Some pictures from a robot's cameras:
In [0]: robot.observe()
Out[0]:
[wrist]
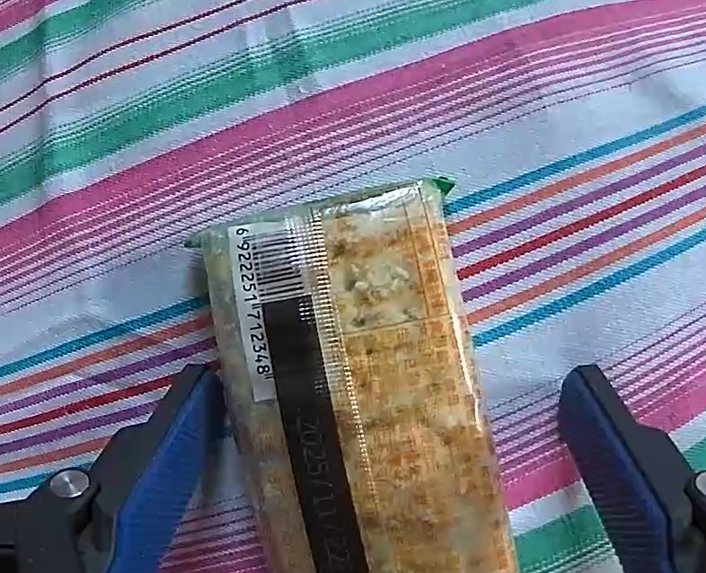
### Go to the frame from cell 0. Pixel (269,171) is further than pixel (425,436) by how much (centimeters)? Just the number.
3.0

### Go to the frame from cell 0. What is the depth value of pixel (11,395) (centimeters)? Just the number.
12.8

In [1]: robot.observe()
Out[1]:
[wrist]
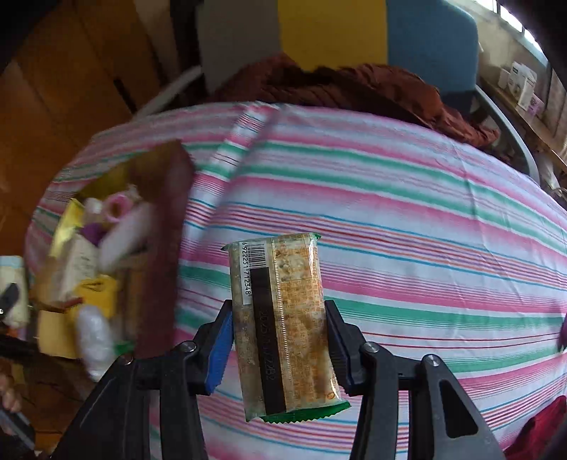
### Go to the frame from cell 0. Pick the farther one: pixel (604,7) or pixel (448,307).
pixel (604,7)

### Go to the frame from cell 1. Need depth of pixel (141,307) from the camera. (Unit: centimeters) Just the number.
16.5

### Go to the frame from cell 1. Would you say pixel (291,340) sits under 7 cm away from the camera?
nope

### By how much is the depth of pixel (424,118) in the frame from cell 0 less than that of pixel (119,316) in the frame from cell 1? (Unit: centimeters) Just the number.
3.2

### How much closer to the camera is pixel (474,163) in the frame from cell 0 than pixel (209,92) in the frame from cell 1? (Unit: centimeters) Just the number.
66.2

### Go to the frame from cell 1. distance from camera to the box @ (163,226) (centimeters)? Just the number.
18.5

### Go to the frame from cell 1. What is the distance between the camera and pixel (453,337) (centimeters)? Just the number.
13.9

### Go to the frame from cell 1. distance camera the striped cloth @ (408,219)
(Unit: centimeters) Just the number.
19.7

